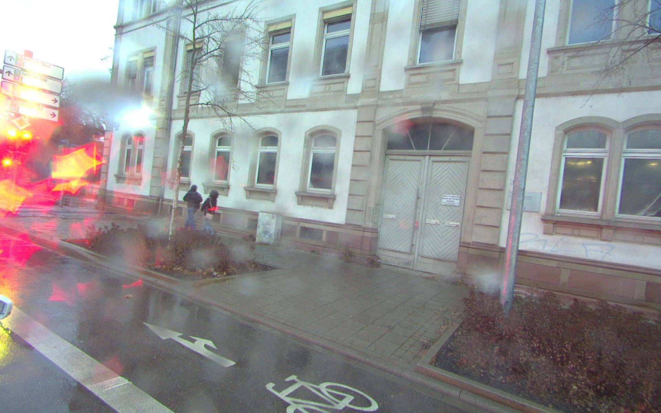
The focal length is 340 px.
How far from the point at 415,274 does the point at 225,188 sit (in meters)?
7.94

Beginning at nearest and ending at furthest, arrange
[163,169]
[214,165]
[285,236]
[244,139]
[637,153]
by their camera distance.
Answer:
1. [637,153]
2. [285,236]
3. [244,139]
4. [214,165]
5. [163,169]

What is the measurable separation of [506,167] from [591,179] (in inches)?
66.2

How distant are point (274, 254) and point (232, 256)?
12.0 feet

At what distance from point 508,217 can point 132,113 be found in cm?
1689

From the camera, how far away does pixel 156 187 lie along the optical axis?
49.9ft

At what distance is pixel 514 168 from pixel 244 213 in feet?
29.0

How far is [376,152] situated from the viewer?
9896mm

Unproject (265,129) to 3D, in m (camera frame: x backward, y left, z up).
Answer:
(-12.20, 2.39, 2.97)

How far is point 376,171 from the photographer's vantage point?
32.4 ft

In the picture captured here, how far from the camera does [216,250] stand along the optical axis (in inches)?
315

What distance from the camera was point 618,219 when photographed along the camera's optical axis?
7103mm

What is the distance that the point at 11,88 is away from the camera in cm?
1296

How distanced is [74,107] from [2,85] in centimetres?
220

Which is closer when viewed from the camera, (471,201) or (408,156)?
(471,201)

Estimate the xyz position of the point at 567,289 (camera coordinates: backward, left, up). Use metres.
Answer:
(-7.31, -5.06, -1.54)

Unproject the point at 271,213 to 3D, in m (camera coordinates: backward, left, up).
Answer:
(-11.34, 2.02, 0.07)

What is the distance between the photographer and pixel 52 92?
13.8m

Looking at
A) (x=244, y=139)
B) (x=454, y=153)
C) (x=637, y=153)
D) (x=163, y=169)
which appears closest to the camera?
(x=637, y=153)

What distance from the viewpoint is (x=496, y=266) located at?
8.00m

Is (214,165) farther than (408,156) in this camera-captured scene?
Yes

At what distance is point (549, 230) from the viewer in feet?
24.8

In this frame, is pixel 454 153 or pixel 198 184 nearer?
pixel 454 153
